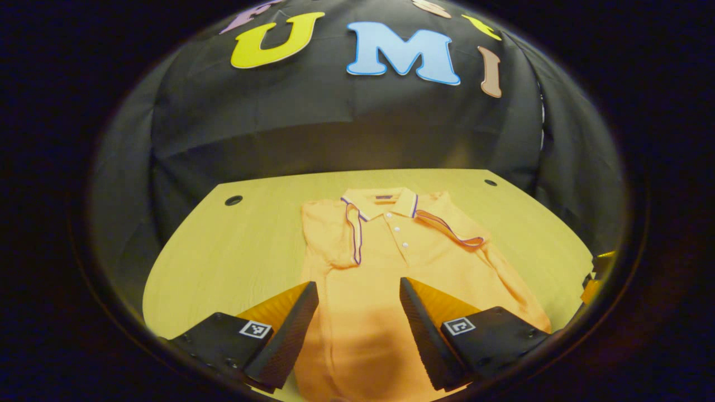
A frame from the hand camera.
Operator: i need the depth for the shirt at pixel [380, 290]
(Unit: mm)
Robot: 215 millimeters.
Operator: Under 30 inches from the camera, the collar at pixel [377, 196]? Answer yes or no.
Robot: yes
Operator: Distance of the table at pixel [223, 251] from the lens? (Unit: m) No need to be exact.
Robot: I'd estimate 0.25 meters.
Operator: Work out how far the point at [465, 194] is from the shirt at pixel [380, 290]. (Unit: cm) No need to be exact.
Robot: 42 centimeters
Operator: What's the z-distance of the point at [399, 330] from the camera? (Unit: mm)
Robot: That's 159 millimeters.
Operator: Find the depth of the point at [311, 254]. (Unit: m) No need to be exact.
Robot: I'd estimate 0.27 meters.
